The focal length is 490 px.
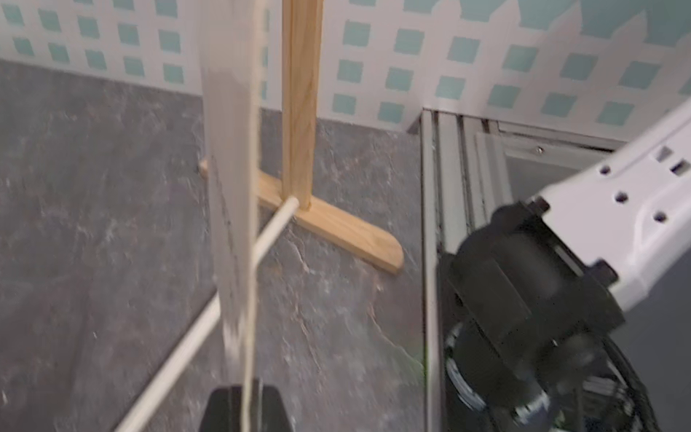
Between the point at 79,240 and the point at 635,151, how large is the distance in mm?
430

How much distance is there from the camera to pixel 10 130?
1.643 ft

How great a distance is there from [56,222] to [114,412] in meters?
0.190

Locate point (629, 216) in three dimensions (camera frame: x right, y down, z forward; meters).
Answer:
(0.146, -0.003, 0.301)

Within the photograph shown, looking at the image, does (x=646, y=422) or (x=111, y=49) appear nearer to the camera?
(x=646, y=422)

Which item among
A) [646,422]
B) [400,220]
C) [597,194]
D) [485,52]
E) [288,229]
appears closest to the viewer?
[597,194]

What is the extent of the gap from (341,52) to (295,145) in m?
0.211

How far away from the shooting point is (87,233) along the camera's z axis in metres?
0.437

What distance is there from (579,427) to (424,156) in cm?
27.3

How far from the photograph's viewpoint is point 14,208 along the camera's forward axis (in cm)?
43.7

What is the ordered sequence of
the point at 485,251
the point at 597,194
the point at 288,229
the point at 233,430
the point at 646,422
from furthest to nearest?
the point at 288,229 > the point at 646,422 > the point at 485,251 > the point at 597,194 > the point at 233,430

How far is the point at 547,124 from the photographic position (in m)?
0.644

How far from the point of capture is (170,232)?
45.8cm

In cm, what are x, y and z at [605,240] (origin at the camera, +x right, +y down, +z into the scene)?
(13.5, 0.9, 30.4)

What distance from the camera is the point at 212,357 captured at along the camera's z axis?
0.392 meters

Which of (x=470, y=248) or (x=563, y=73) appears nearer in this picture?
(x=470, y=248)

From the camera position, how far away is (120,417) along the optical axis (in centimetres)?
35.1

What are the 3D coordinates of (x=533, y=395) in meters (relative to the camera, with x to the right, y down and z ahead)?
(0.121, 0.110, 0.388)

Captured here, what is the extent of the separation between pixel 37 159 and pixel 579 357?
50.8 cm

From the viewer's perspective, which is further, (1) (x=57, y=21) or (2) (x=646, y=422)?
(1) (x=57, y=21)

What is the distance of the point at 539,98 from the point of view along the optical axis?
617mm

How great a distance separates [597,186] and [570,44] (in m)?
0.316

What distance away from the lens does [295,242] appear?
477 millimetres
